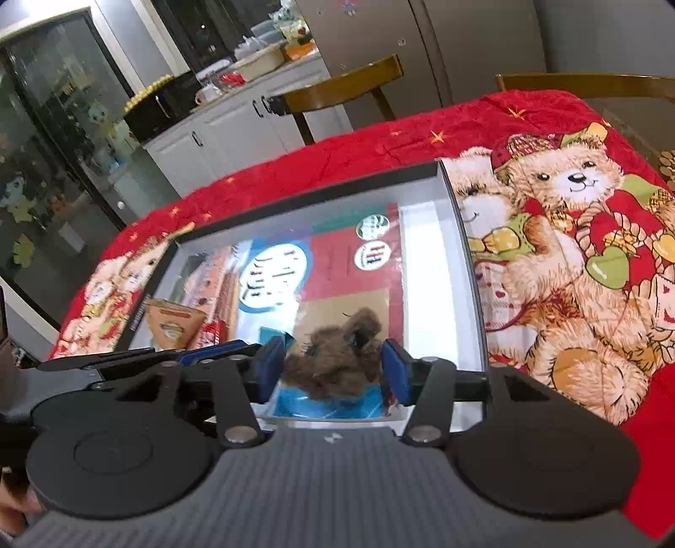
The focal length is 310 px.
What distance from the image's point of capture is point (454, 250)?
0.218 meters

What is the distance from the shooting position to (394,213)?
0.273 metres

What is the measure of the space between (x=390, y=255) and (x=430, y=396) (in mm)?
180

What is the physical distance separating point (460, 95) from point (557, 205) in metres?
1.131

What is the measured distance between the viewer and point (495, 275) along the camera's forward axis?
20.1cm

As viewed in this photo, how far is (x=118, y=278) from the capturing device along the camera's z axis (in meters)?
0.466

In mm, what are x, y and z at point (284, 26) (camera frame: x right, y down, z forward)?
(-283, -1376, 1386)

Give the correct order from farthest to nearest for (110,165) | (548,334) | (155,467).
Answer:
(110,165) > (548,334) > (155,467)

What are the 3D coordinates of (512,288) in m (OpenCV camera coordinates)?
(0.120, 0.014, 0.189)

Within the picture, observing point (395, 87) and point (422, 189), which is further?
point (395, 87)

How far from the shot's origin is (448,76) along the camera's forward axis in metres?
1.027

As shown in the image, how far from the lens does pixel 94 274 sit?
52.8cm

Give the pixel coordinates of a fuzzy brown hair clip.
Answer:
[337,363]

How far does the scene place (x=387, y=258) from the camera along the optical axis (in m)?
0.244

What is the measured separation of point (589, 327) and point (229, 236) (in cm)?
34.8

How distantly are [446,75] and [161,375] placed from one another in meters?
1.338

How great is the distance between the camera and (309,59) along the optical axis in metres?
1.356

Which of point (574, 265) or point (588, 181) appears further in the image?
point (588, 181)
